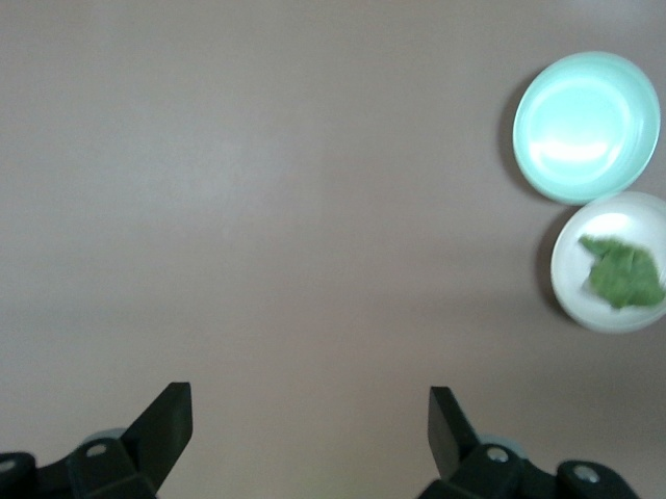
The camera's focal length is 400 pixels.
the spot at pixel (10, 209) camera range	0.622 m.
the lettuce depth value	0.583 m.
